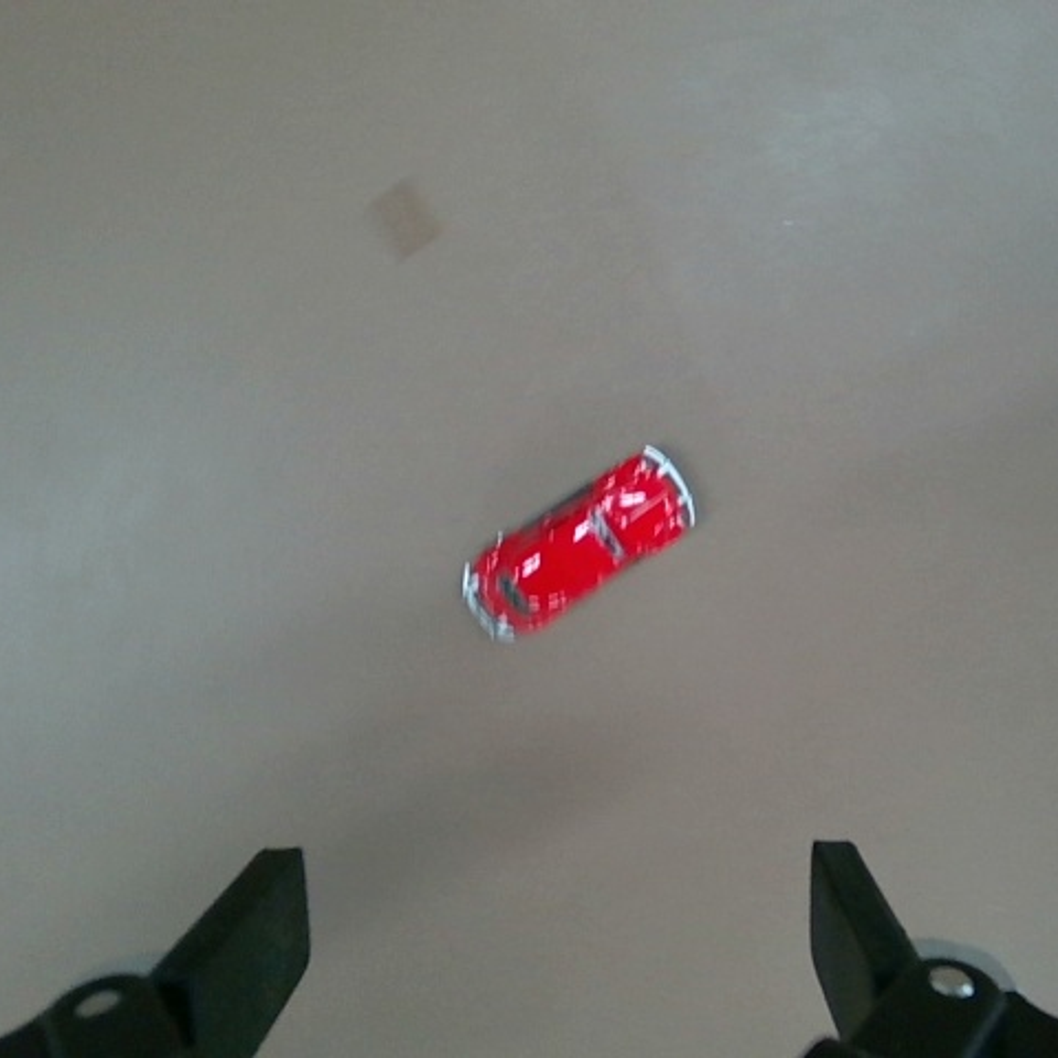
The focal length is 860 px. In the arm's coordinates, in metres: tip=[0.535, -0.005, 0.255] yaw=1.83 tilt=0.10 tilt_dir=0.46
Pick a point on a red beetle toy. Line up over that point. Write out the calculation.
Red beetle toy: pixel (580, 545)
Where the gripper would land: (584, 573)
Error right in the image ≈ -0.002 m
Error up in the image ≈ 0.014 m
Image right, in the arm's axes = (cos(yaw), sin(yaw)) = (cos(1.83), sin(1.83)) = (-0.256, 0.967)
Image up, in the arm's axes = (-sin(yaw), cos(yaw)) = (-0.967, -0.256)
Move = error right * image right + error up * image up = -0.002 * (-0.256, 0.967) + 0.014 * (-0.967, -0.256) = (-0.013, -0.006) m
Goal = tip + move = (0.535, -0.005) + (-0.013, -0.006) = (0.522, -0.011) m
Length of the move = sqrt((-0.013)^2 + (-0.006)^2) = 0.014 m
Lined up to begin with (within 0.02 m)? 0.014 < 0.02, so yes
